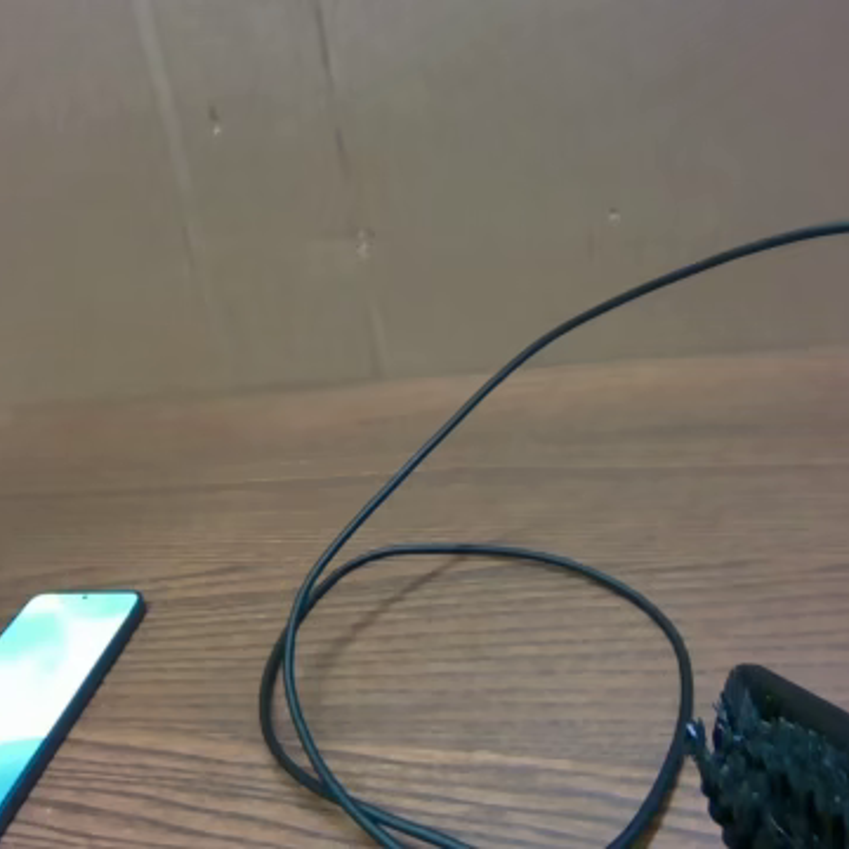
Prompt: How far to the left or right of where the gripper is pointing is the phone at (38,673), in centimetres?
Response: 15.7 centimetres to the left

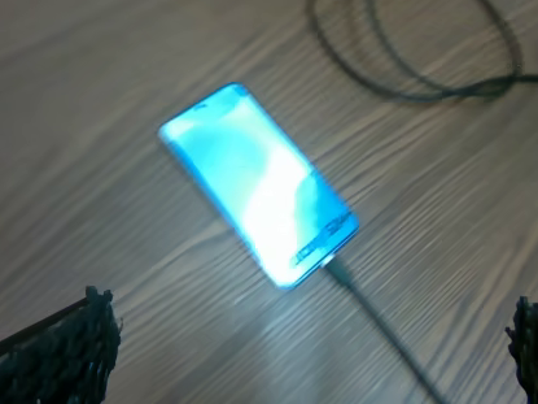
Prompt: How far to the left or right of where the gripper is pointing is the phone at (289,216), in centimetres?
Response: 2.1 centimetres to the left

